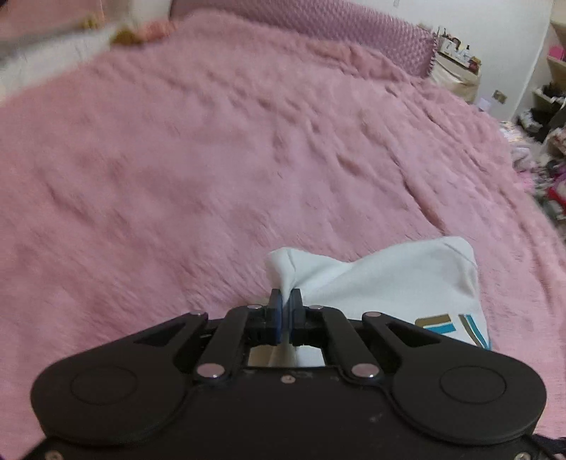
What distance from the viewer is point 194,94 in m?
0.433

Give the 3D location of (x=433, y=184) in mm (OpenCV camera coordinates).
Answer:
(258, -87, 416)

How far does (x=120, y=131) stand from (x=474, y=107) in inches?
52.23

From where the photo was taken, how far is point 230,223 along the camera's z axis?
0.252 metres

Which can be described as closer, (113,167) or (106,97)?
(113,167)

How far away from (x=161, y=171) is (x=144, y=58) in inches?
23.66

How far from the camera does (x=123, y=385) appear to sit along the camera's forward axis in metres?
0.048

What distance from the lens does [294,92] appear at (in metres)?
0.547

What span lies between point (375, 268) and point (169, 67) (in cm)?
66.8

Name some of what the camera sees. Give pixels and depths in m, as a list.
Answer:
- white shirt [382, 279]: 0.211 m
- quilted pink headboard [318, 28]: 1.234 m

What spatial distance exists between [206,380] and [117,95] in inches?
21.09

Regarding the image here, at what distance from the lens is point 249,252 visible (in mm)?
237

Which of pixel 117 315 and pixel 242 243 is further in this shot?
pixel 242 243

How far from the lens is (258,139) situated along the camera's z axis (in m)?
0.369

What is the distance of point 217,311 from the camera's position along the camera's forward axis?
0.192 meters

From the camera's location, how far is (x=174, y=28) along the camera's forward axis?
989 mm

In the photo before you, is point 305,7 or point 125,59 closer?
point 125,59

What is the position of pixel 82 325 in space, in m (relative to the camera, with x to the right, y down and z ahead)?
(-0.153, 0.069, 0.148)
